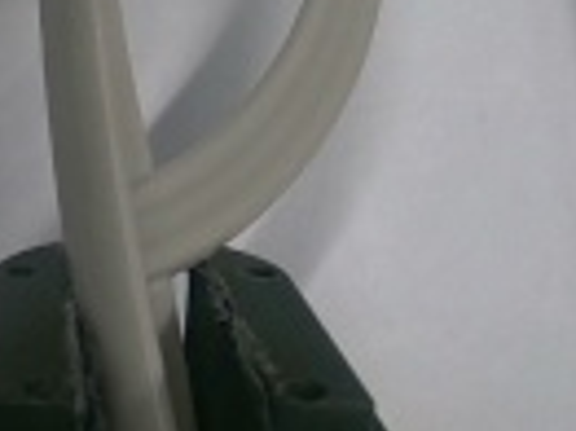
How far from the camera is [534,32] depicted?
162mm

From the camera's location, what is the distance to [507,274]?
143mm

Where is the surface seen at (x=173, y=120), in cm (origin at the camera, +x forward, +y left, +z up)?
(13.6, 1.6, 1.3)

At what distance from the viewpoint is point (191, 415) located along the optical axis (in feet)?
0.289

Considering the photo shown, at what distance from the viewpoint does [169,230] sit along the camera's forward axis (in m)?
0.092

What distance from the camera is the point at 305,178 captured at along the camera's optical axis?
14.0cm

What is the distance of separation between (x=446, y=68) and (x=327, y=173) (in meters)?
0.027

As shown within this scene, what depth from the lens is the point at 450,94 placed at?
0.153 metres

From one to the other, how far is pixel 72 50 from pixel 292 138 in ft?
0.080

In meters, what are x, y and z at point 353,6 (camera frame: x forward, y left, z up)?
(0.111, -0.007, 0.023)

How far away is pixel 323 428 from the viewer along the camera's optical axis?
2.93 inches

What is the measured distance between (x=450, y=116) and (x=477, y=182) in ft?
0.036

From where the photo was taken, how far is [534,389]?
0.451 ft

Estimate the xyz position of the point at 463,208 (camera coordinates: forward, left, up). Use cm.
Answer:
(14.5, -2.4, 0.1)

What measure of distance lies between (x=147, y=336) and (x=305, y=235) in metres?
0.052

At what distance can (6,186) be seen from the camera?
0.125 metres
